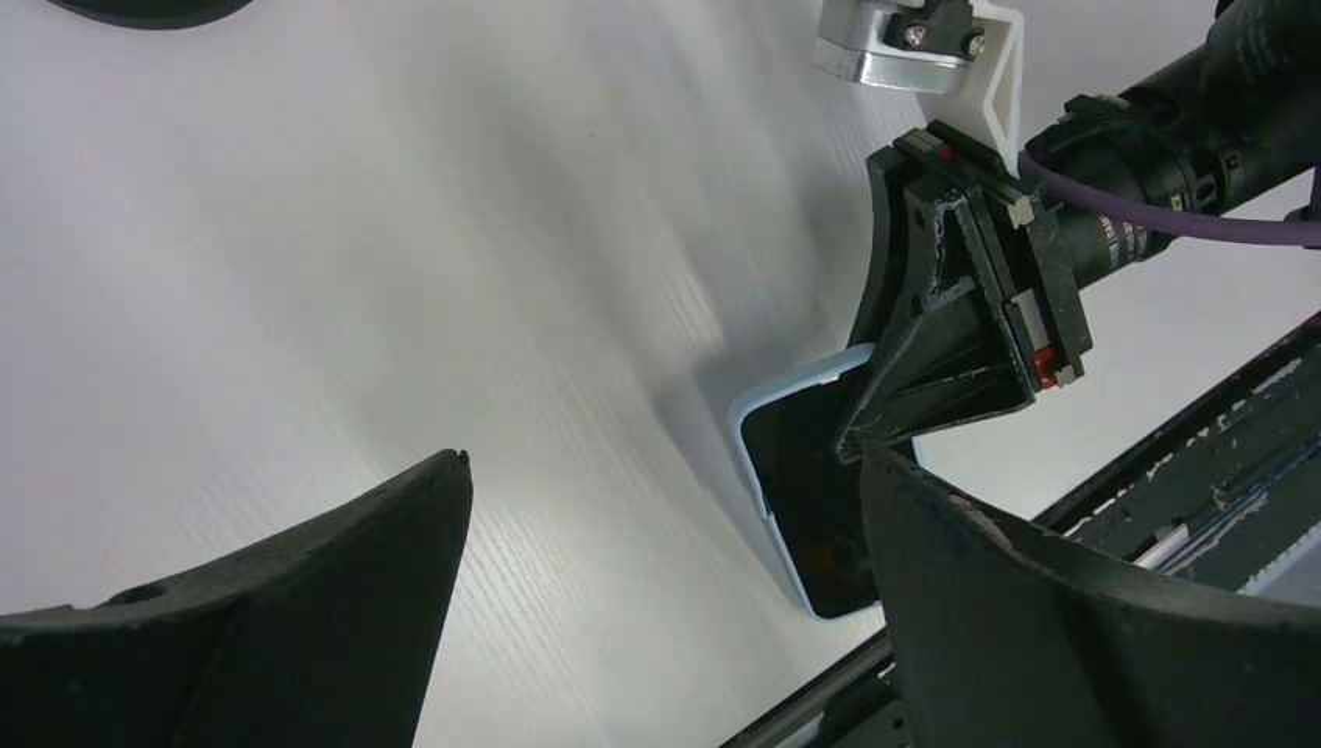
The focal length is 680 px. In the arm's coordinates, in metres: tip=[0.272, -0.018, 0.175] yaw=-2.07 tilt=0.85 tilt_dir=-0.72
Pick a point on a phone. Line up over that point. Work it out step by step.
Phone: at (803, 508)
Going straight down, the gripper lands at: (576, 396)
Error right in the picture ~ 0.099 m
Error up in the picture ~ -0.052 m
Picture right, in the arm's axes = (cos(yaw), sin(yaw)) = (cos(-2.07), sin(-2.07)) = (-0.479, -0.878)
Picture up, in the arm's axes = (-sin(yaw), cos(yaw)) = (0.878, -0.479)
Move = error right * picture right + error up * picture up = 0.099 * (-0.479, -0.878) + (-0.052) * (0.878, -0.479) = (-0.093, -0.062) m
Goal = tip + move = (0.272, -0.018) + (-0.093, -0.062) = (0.179, -0.080) m
Distance to move = sqrt((-0.093)**2 + (-0.062)**2) = 0.112 m
Lined up before the move (within 0.02 m)? 0.112 >= 0.02, so no
